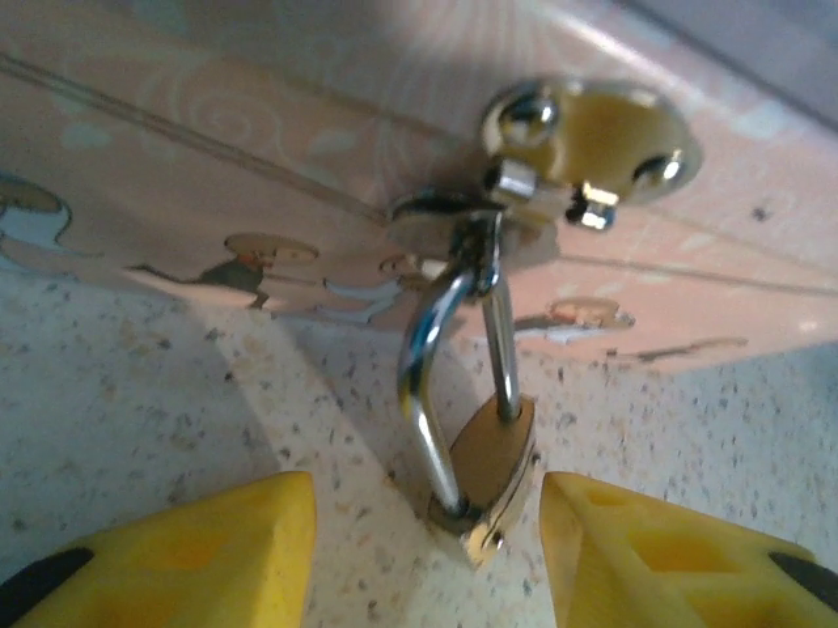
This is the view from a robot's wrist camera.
After a horizontal flip of this frame, like a selfie preview, where would the pink tin located at [195, 169] appear: right or left?
[A] right [B] left
[A]
With two side-by-side cameras at this spot, which would have the smaller pixel offset between views: the padlock located at [495, 458] or the clasp located at [588, 131]?
[A] the padlock [B] the clasp
[A]
A robot ignoring depth compares the image sizes of the padlock located at [495, 458] and the clasp located at [588, 131]. Would it overestimate or underestimate the true size of the clasp located at [588, 131] relative to the padlock located at [495, 458]?
[A] overestimate [B] underestimate
[A]
Should a rope on the clasp located at [588, 131] be pulled leftwards to centre it in the frame?
[A] yes [B] no
[A]
